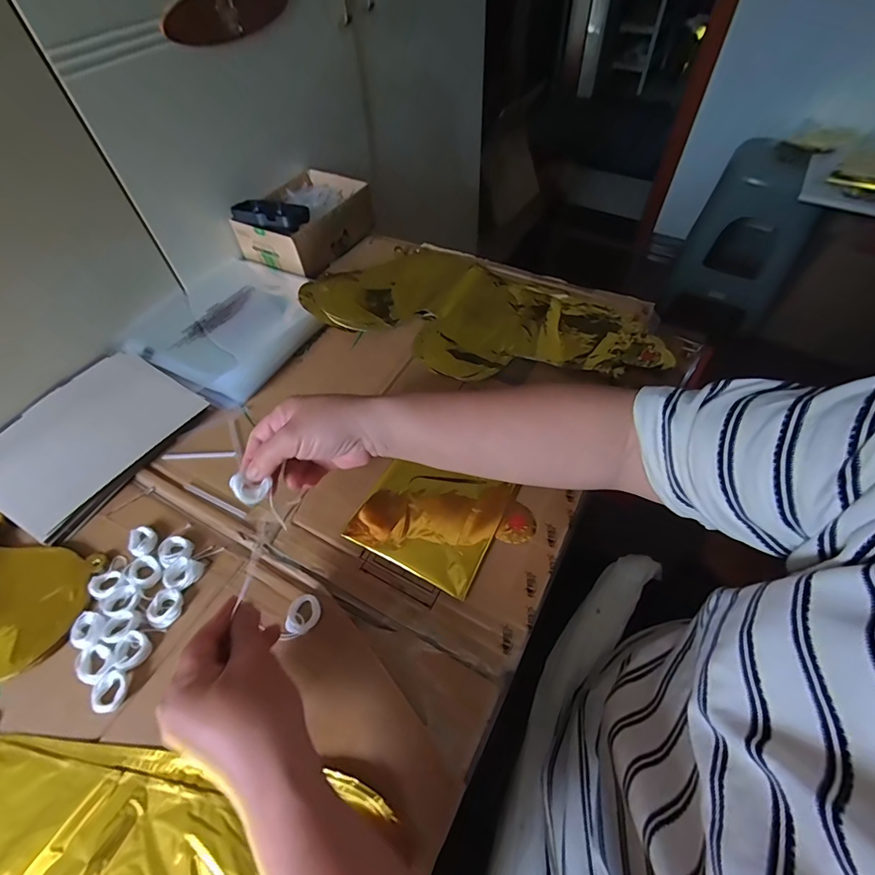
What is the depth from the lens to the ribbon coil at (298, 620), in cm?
36.1
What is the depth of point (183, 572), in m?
0.38
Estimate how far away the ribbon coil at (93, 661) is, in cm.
34.3
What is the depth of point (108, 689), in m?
0.33
